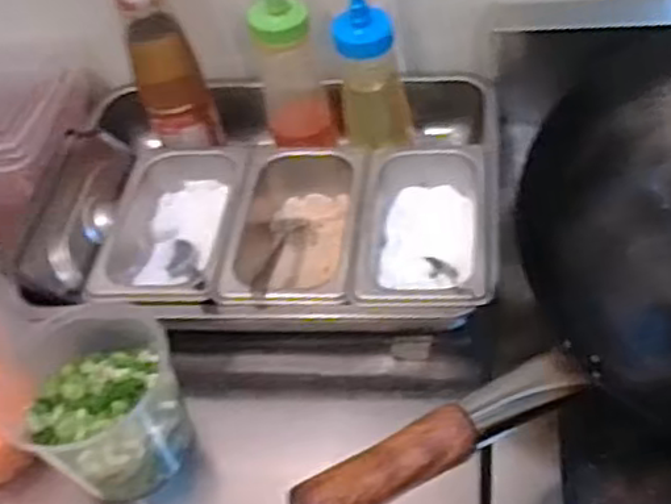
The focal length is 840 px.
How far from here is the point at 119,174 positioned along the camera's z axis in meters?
0.787

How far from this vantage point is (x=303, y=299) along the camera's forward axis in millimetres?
651

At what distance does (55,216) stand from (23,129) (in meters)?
0.089

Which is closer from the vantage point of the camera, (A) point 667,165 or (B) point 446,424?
(B) point 446,424

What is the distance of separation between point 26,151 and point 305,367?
0.302m

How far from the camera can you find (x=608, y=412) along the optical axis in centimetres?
58.4

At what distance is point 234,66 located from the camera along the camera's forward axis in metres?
0.839

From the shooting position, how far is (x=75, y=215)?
2.371 feet

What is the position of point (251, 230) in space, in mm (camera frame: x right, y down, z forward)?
(-71, -18, 744)

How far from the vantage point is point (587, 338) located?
59.7 cm

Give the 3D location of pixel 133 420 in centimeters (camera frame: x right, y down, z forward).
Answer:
(-13.8, 11.6, 60.4)

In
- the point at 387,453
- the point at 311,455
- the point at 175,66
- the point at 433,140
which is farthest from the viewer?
the point at 433,140

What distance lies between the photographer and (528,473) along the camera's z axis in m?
0.587

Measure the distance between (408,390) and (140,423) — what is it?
0.665ft

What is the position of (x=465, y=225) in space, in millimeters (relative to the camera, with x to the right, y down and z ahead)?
(109, -22, 701)

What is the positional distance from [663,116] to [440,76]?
8.61 inches

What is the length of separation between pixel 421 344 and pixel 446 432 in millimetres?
184

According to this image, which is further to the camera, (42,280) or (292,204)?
(292,204)

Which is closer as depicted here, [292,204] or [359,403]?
[359,403]

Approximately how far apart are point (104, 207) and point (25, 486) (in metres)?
0.233

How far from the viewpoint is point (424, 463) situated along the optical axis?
0.477m

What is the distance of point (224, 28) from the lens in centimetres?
81.8

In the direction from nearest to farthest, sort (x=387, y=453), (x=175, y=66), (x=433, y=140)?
(x=387, y=453) → (x=175, y=66) → (x=433, y=140)
